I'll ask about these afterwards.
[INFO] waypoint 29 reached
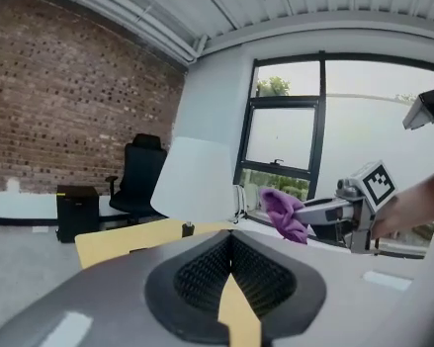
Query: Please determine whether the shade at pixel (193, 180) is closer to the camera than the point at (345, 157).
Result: Yes
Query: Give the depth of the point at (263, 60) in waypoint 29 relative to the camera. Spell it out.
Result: One hundred seventy centimetres
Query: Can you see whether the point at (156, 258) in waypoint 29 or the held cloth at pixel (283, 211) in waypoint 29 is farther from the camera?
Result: The held cloth at pixel (283, 211) in waypoint 29
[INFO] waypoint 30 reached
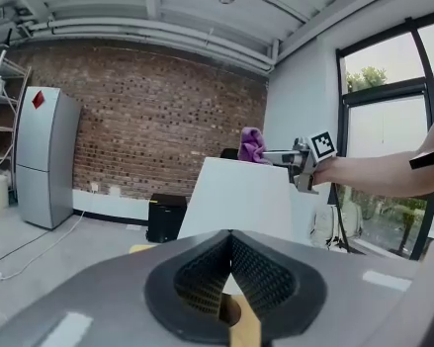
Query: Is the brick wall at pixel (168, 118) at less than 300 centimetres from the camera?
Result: Yes
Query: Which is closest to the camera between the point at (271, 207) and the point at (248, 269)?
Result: The point at (248, 269)
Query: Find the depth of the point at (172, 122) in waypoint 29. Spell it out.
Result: Two hundred twenty-seven centimetres
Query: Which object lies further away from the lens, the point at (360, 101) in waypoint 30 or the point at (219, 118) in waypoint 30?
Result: The point at (219, 118) in waypoint 30
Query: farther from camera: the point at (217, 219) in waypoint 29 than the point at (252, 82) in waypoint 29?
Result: No
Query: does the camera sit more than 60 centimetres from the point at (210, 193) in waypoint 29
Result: No
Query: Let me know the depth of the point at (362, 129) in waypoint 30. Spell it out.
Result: One hundred centimetres
